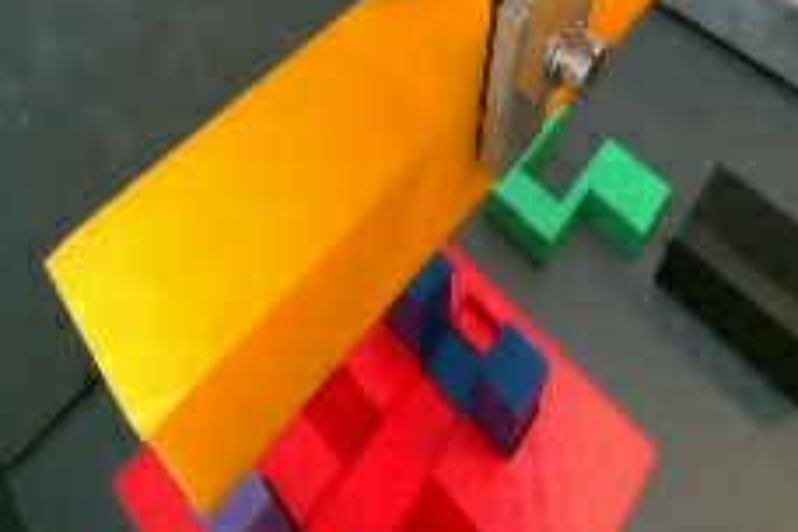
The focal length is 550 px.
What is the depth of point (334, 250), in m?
0.119
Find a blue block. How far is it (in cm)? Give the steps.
Location: (421, 313)
Edge pixels: (403, 339), (449, 282)
Apparent size = √((449 − 403)² + (339 − 282)²) = 73 px
Real size ≈ 4.5 cm
Distance = focal length × real size / apparent size = 550 × 4.5 / 73 = 33.9 cm
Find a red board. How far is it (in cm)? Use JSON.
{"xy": [421, 523], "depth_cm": 35.0}
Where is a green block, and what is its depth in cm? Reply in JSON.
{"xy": [621, 197], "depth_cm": 43.9}
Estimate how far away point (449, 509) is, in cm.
32.7
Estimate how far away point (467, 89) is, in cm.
14.2
